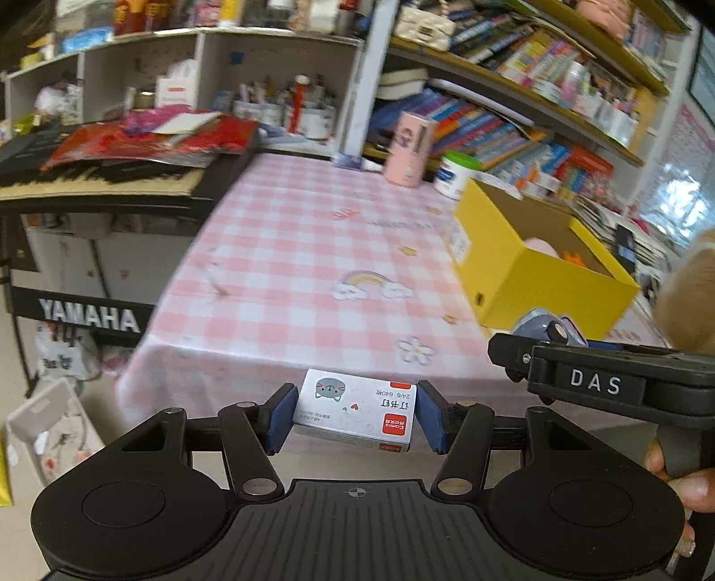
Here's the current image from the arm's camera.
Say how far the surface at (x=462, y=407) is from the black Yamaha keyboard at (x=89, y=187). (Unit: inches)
26.0 inches
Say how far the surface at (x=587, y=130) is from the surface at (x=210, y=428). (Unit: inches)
42.8 inches
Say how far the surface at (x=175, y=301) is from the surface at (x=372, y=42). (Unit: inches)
25.3 inches
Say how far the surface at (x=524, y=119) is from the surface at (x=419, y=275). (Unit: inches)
26.3 inches
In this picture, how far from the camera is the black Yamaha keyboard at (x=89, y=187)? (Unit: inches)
16.7 inches
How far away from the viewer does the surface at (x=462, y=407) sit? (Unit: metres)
0.102 metres
